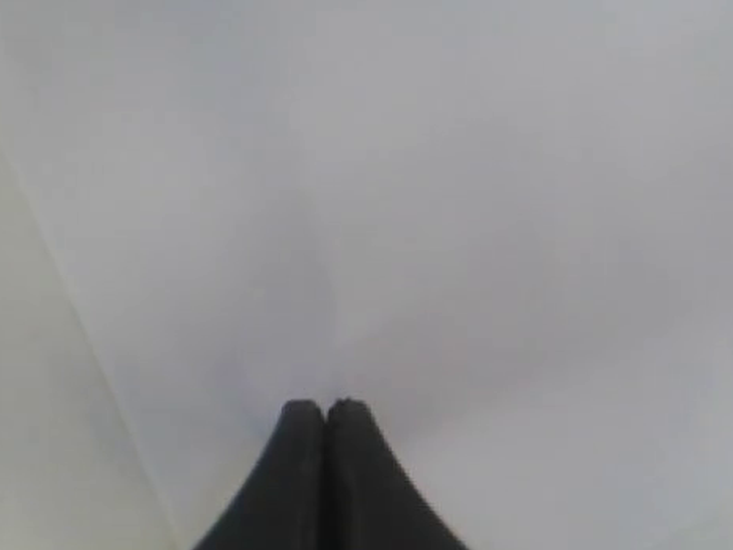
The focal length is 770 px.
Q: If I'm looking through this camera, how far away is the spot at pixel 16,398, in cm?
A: 10.8
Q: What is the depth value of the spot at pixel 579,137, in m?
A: 0.139
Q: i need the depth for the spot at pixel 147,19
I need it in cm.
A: 10.5
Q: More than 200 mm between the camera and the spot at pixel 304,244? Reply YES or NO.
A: NO.
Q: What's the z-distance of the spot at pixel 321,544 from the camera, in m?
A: 0.090
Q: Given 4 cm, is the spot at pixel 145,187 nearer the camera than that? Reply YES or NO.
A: NO.
